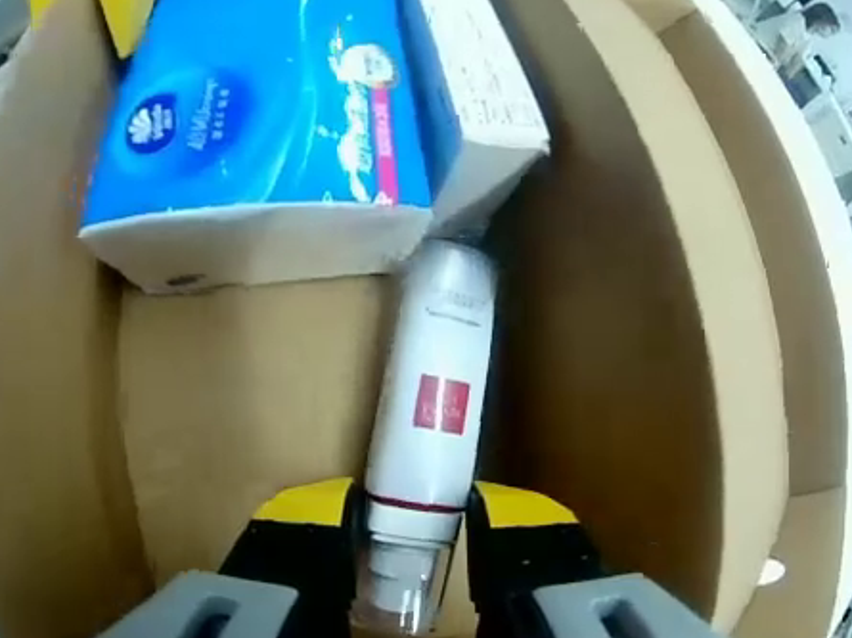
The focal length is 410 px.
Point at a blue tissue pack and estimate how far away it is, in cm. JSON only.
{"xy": [259, 159], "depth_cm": 8.9}
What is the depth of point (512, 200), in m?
0.132
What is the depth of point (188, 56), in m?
0.094
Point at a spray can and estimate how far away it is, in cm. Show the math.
Location: (429, 412)
Edges: (374, 427), (475, 447)
Size in the image = sqrt((475 - 374)^2 + (447 - 427)^2) = 103 px
Physical size ≈ 3.0 cm
Distance from the camera = focal length * physical size / size in the image = 410 * 3.0 / 103 = 11.9 cm
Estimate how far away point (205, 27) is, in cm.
9.8
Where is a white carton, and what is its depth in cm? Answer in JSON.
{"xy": [485, 127], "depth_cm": 9.9}
